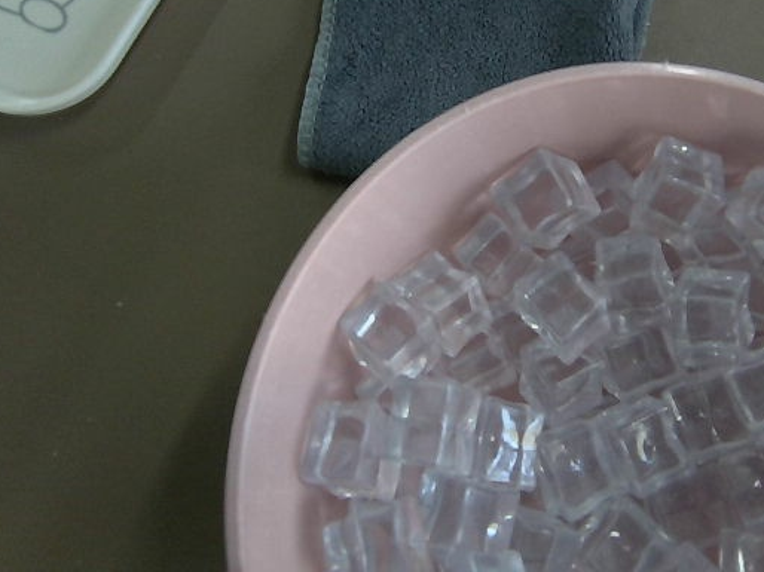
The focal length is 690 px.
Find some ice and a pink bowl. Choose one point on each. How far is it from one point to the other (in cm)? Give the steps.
Ice: at (543, 199), depth ~ 20.4 cm
Pink bowl: at (592, 112), depth ~ 19.3 cm
Offset across the image ~ 2.7 cm
Depth offset = 20.4 - 19.3 = 1.1 cm
Distance = sqrt(offset across the image**2 + depth offset**2) = sqrt(2.7**2 + 1.1**2) = 2.9 cm
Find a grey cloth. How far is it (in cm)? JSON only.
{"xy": [454, 0], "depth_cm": 27.0}
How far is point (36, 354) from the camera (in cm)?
24.2
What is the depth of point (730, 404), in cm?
20.4
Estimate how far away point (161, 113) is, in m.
0.261
